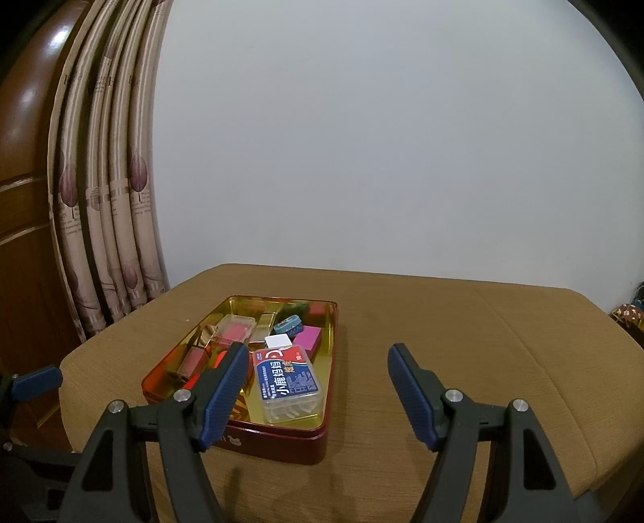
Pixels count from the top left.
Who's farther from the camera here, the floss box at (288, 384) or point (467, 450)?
It's the floss box at (288, 384).
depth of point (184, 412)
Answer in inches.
The depth is 2.6 inches.
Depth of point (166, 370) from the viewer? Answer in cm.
Looks like 21.6 centimeters.
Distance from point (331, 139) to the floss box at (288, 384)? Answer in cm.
The distance is about 56.8 centimeters.
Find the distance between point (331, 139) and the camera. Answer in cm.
About 56.0 centimeters.
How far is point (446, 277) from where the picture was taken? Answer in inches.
Approximately 24.0 inches.
